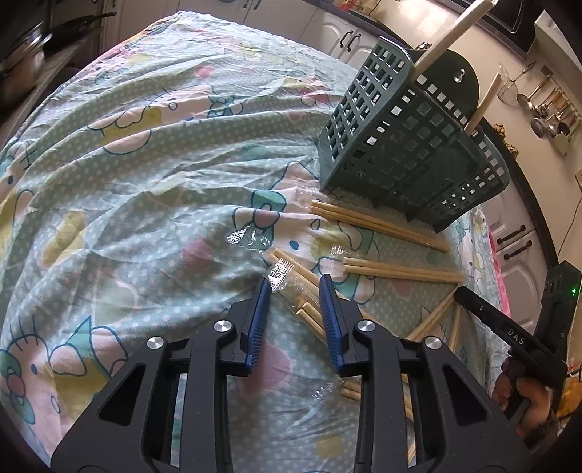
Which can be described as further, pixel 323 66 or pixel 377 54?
pixel 323 66

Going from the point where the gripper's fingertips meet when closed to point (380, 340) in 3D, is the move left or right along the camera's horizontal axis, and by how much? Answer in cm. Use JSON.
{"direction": "right", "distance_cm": 3.1}

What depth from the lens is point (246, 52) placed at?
0.845 ft

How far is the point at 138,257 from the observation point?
9.4 centimetres

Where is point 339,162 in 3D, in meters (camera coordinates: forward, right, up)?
(0.156, 0.036, 0.050)

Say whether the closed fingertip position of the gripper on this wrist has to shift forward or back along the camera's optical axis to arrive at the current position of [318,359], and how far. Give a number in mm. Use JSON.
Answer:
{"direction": "back", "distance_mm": 19}

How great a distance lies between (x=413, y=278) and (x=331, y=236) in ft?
0.288

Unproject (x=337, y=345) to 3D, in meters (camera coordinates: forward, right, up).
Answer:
(0.070, 0.016, -0.040)

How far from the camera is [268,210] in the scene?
0.143 m

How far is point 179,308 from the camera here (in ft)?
0.309

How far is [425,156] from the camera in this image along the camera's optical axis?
0.466 ft

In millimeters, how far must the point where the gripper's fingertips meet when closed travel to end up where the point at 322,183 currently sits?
88

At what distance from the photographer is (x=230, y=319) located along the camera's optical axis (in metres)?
0.088

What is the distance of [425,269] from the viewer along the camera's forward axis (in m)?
0.182

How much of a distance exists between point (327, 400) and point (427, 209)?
20.0 centimetres

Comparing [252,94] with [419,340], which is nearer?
[419,340]

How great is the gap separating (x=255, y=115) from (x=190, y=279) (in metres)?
0.146

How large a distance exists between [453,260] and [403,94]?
0.218 meters

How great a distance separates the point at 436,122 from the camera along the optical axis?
0.114 m

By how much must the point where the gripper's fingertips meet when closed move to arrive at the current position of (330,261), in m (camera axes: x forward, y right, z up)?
(0.015, 0.026, 0.015)

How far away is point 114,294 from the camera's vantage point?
0.080 meters

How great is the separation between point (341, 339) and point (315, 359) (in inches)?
2.03

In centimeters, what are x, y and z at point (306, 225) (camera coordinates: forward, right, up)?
(15.0, 1.1, 0.4)

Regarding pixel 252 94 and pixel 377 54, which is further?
pixel 252 94

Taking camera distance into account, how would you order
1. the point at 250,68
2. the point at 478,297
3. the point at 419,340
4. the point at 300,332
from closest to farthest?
the point at 300,332
the point at 419,340
the point at 478,297
the point at 250,68

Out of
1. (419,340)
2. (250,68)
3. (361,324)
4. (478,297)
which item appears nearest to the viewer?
(361,324)

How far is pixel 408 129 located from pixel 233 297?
0.149 metres
